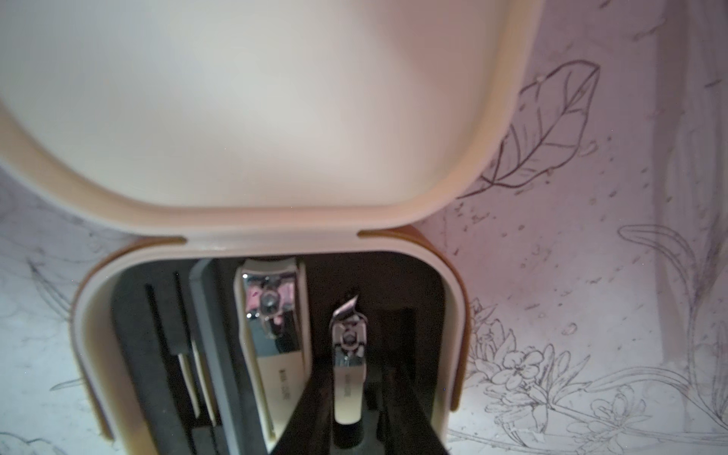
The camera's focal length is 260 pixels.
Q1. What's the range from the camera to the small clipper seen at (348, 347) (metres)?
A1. 0.081 metres

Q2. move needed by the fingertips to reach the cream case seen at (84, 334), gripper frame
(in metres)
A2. left by 0.070 metres, up by 0.035 metres and back by 0.017 metres

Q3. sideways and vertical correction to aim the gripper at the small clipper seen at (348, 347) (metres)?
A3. left by 0.004 metres and up by 0.019 metres

